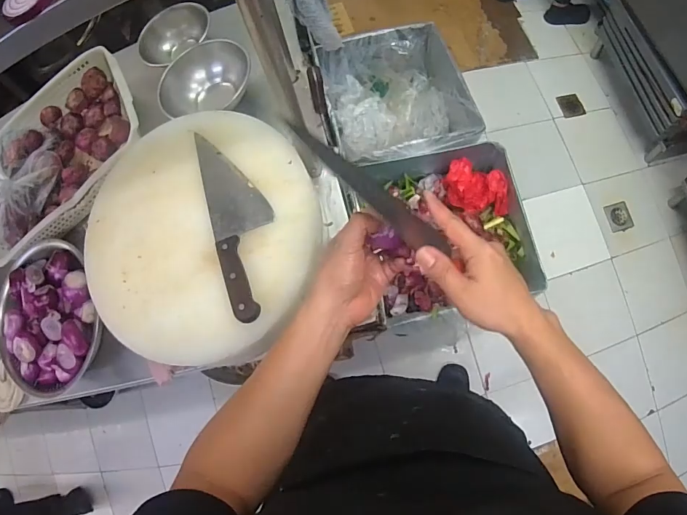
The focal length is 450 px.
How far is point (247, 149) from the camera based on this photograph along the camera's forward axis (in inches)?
23.46

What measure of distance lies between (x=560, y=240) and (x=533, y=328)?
1.217m

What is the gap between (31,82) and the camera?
1506 mm

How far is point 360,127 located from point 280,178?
22.87 inches

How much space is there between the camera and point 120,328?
56.6 cm

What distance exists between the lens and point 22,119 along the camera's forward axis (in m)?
0.705

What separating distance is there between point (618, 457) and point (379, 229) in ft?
1.104

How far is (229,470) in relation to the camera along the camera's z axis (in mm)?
363

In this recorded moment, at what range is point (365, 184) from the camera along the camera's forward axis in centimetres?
42.0

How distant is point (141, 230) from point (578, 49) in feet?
6.245

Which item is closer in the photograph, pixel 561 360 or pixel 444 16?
pixel 561 360

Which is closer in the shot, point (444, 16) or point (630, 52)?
point (630, 52)

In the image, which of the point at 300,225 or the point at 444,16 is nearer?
the point at 300,225

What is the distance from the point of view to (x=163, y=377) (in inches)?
25.06

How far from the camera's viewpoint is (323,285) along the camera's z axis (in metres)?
0.455

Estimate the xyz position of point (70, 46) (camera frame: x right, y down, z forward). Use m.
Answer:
(-1.070, -0.787, 1.344)

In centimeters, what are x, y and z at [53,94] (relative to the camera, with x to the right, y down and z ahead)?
(-59.0, -31.4, 71.5)

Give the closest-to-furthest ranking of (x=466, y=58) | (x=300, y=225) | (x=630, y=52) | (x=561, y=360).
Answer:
(x=561, y=360) < (x=300, y=225) < (x=630, y=52) < (x=466, y=58)

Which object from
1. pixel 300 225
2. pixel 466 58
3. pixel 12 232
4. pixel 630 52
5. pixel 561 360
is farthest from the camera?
pixel 466 58

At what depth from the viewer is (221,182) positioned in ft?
1.936

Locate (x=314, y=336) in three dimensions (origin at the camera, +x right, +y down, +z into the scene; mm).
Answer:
(-30, 79, 446)

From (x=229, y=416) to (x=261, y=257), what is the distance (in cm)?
22.1

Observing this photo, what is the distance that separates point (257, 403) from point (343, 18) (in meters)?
1.792
